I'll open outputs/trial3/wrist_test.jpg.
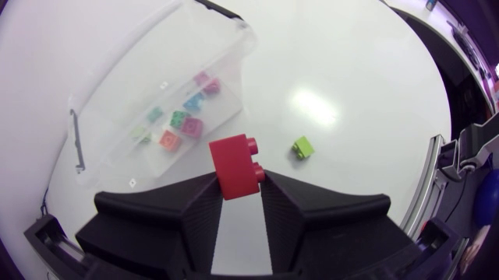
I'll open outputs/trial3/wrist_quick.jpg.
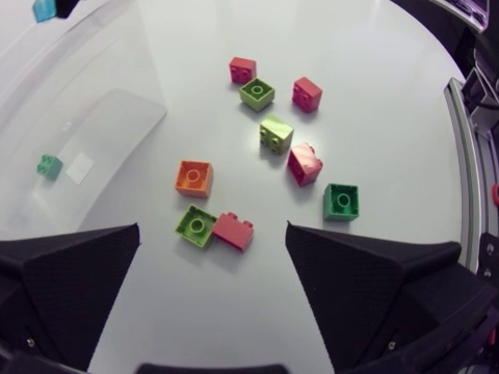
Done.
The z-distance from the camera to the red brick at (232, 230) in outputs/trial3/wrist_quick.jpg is 19.8 centimeters.
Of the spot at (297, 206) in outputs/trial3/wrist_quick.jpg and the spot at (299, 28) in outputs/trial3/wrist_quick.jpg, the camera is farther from the spot at (299, 28) in outputs/trial3/wrist_quick.jpg.
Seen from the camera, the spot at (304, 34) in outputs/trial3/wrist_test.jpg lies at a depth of 37.7 centimeters.
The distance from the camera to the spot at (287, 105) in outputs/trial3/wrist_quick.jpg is 28.7 centimeters.
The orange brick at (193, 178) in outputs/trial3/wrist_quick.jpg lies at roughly 23.6 centimeters from the camera.
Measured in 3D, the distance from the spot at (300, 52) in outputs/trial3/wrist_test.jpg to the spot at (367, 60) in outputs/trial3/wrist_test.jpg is 17.6 centimeters.
